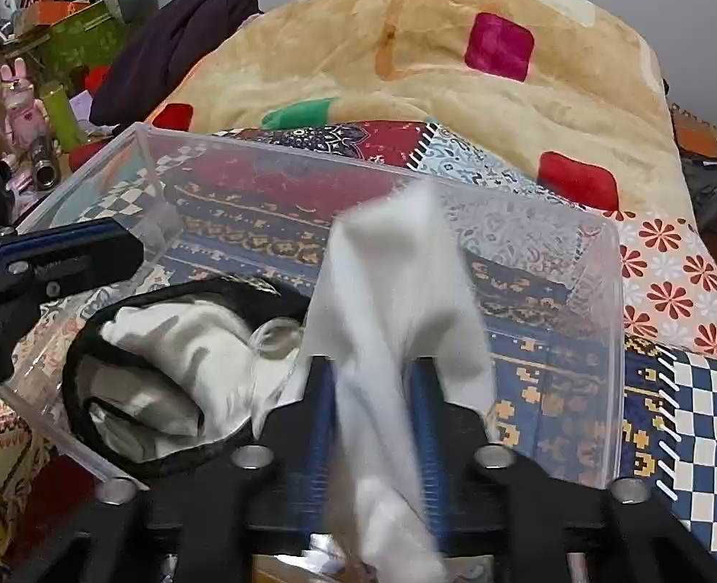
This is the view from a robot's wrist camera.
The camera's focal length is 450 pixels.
Point to a black-edged white garment. If something is missing from the image, reply unknown.

(171, 364)

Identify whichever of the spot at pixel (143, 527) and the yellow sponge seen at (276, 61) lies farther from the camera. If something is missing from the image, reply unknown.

unknown

Give a pixel on a white cloth, and its distance along the optical axis in millimetres. If something is missing from the image, reply unknown.

(388, 335), 116 millimeters

Need the farther of the spot at pixel (427, 286) and the spot at pixel (512, 332) from the camera.

My answer is the spot at pixel (512, 332).

